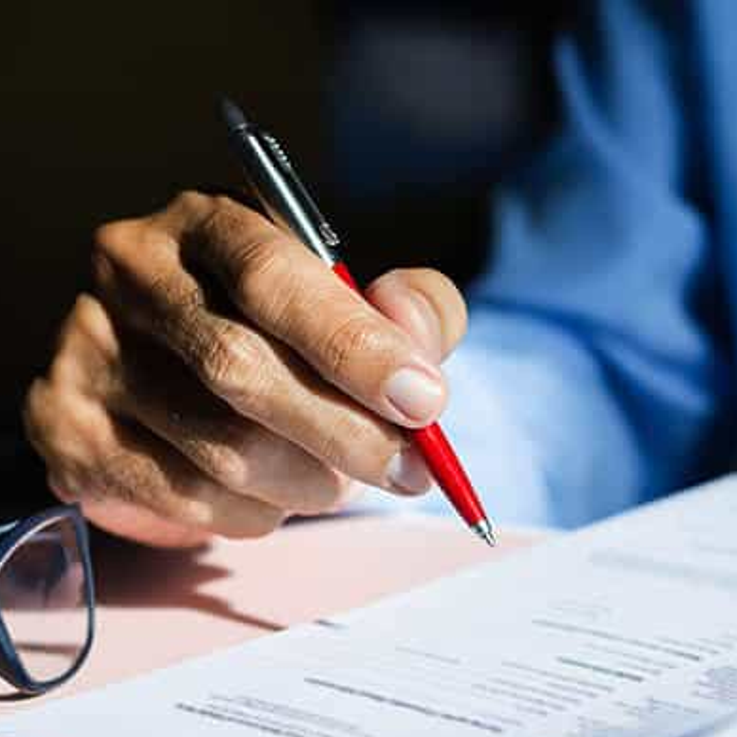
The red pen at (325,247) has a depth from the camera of 619 mm.
